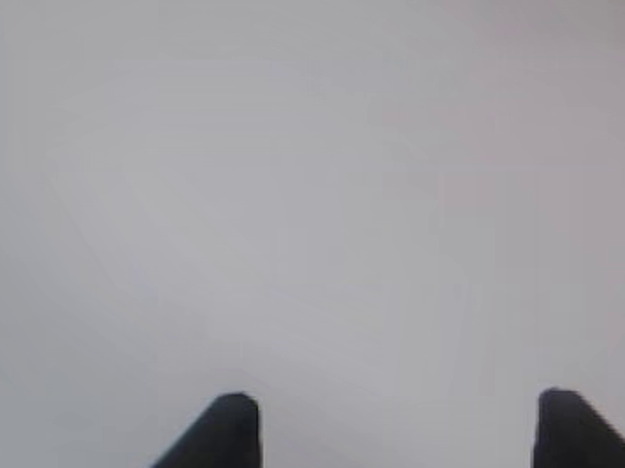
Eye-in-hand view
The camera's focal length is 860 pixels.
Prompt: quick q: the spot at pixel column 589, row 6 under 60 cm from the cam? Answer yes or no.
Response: Yes

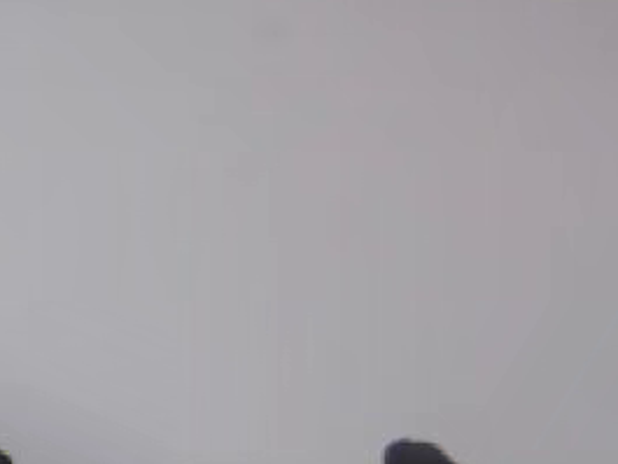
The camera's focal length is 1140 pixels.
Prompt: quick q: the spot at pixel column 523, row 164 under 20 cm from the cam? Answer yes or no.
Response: No

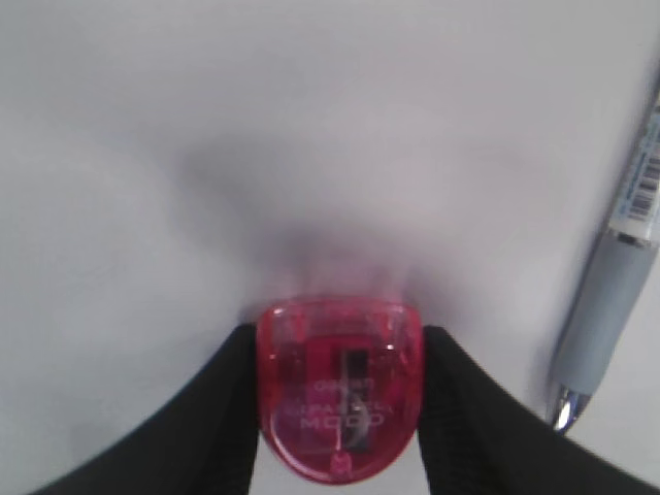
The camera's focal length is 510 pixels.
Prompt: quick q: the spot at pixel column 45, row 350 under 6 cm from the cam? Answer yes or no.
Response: No

